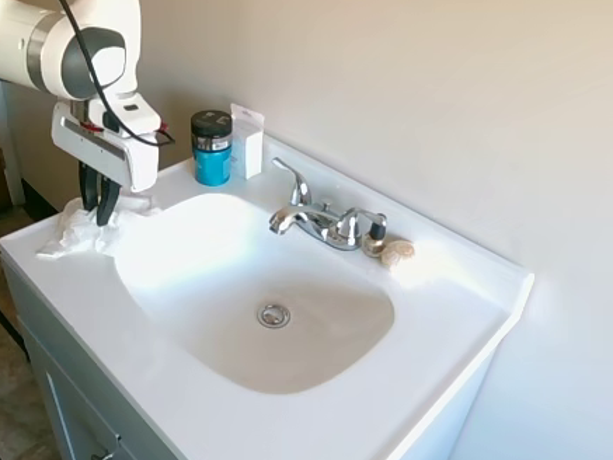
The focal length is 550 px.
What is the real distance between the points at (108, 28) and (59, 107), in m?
0.202
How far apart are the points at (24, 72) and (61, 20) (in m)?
0.073
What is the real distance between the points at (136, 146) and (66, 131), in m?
0.154
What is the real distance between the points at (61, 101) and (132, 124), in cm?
16.1
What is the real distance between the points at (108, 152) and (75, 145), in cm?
7.9
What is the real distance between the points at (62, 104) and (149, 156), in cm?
17.1
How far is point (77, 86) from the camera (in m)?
0.628
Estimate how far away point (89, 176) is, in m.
0.825
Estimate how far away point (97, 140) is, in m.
0.775
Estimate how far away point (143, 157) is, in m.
0.734
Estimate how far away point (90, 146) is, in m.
0.785
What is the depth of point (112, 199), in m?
0.812
